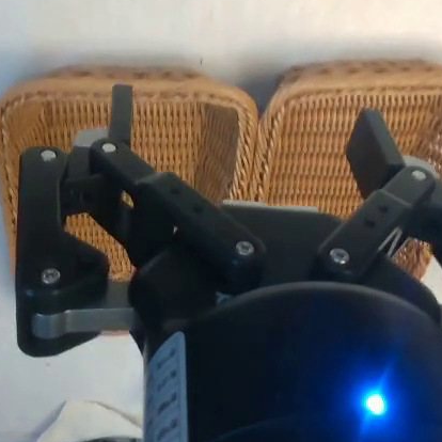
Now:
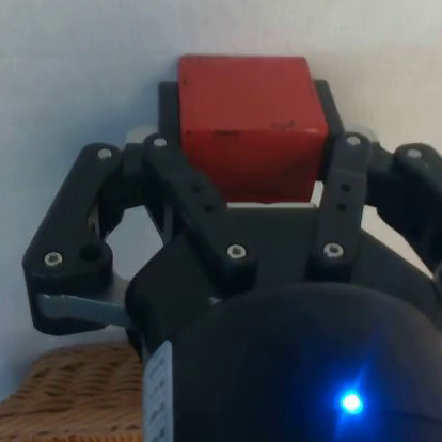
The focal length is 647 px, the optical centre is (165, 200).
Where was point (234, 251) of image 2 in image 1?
moved
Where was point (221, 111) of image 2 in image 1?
out of view
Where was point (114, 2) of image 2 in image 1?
out of view
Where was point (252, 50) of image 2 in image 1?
out of view
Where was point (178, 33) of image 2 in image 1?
out of view
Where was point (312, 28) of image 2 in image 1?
out of view
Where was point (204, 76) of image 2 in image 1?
out of view
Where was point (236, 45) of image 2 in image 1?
out of view
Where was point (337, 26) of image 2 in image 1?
out of view
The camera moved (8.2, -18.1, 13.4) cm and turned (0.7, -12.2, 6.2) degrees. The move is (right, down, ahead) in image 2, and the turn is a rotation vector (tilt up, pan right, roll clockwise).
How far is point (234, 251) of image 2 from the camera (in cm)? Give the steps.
In image 1: it moved, so can't triangulate
Estimated depth ≈ 14.3 cm
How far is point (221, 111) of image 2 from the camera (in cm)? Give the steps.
In image 1: out of view, so can't triangulate
Estimated depth ≈ 22.0 cm
